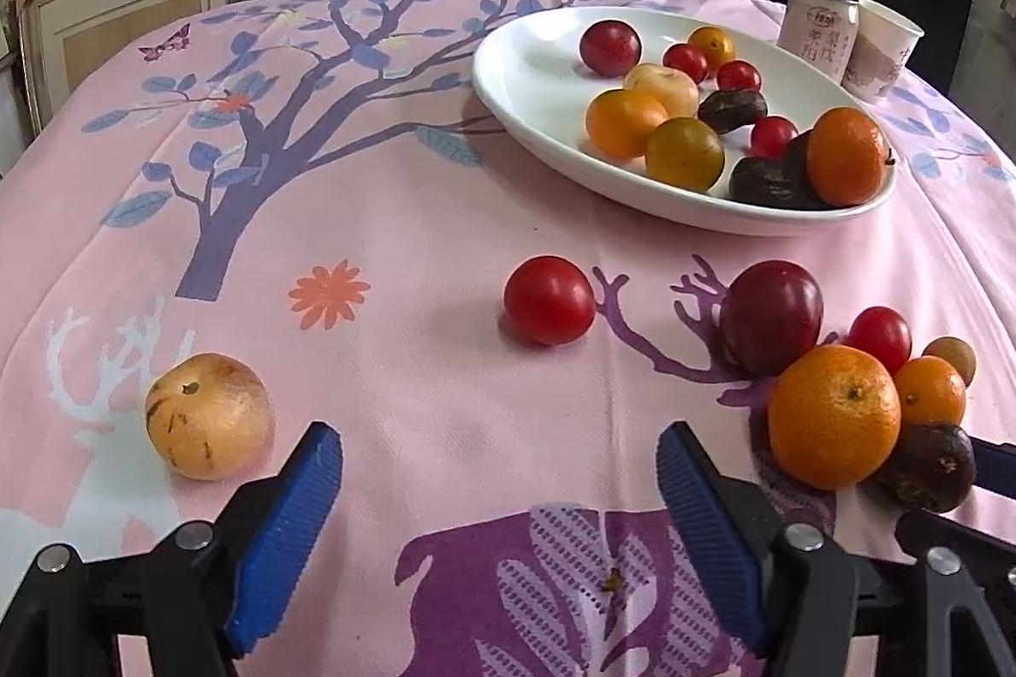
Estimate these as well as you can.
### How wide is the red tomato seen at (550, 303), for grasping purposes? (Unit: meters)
0.029m.

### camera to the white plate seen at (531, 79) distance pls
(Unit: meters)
0.306m.

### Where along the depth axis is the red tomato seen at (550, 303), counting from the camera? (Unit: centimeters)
17.0cm.

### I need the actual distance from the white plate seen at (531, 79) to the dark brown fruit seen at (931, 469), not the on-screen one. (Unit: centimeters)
29.1cm.

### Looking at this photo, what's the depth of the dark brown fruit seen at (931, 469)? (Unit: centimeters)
11.5cm.

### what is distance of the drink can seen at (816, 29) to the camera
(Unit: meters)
0.319m.

